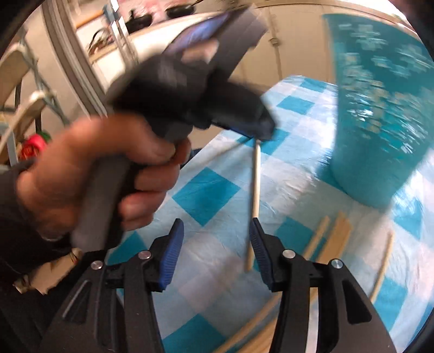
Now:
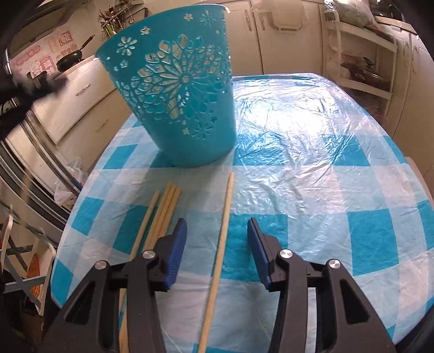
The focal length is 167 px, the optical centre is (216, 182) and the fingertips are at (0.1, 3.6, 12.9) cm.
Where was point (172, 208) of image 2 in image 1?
[343, 248]
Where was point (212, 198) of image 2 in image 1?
[373, 252]
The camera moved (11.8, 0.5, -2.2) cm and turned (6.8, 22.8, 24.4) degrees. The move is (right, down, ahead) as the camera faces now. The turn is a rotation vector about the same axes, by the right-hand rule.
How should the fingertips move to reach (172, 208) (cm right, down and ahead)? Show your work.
Same point in image 1: (343, 248)
Lens distortion: too large to triangulate
Estimated depth ≈ 15.6 cm
Right of the camera ≈ -4.3 cm
Down from the camera ≈ 2.5 cm
From the fingertips = (right, down, depth) - fingertips = (-4.3, 2.5, 15.6) - (0.1, 3.6, 12.9) = (-4.4, -1.1, 2.7) cm
Between the fingers? no
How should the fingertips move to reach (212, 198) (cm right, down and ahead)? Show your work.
Same point in image 1: (373, 252)
Lens distortion: too large to triangulate
Estimated depth ≈ 15.6 cm
Right of the camera = (x - centre x) * depth / focal length = (212 - 216) * 15.6 / 167 = -0.4 cm
Down from the camera = (y - centre y) * depth / focal length = (198 - 182) * 15.6 / 167 = 1.5 cm
From the fingertips = (right, down, depth) - fingertips = (-0.4, 1.5, 15.6) - (0.1, 3.6, 12.9) = (-0.5, -2.1, 2.7) cm
Between the fingers? no
